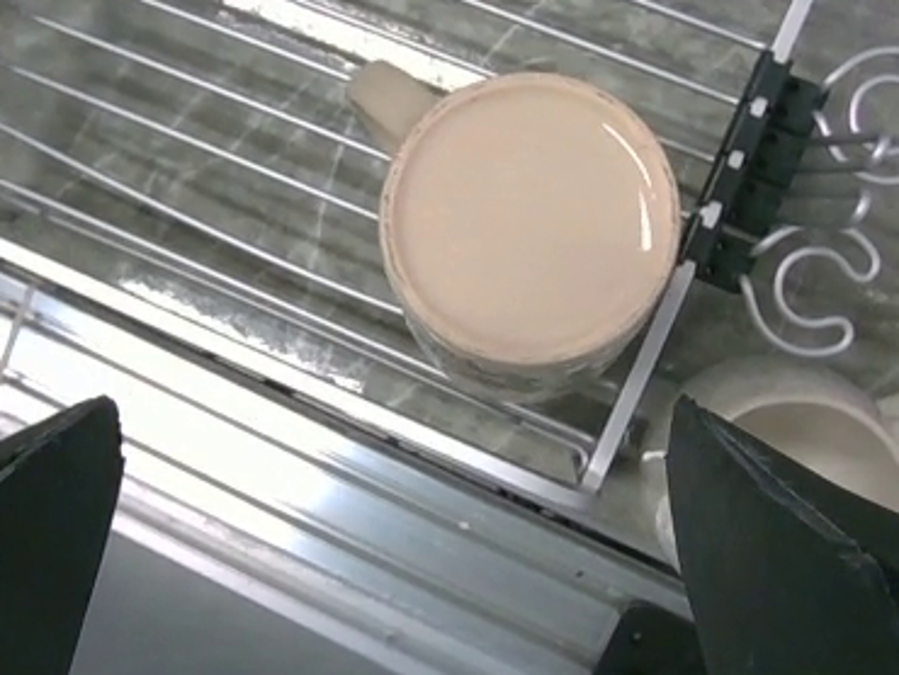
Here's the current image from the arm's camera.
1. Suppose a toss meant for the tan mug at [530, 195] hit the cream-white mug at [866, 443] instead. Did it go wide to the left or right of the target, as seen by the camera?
right
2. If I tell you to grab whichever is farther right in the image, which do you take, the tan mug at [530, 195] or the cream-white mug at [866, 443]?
the cream-white mug
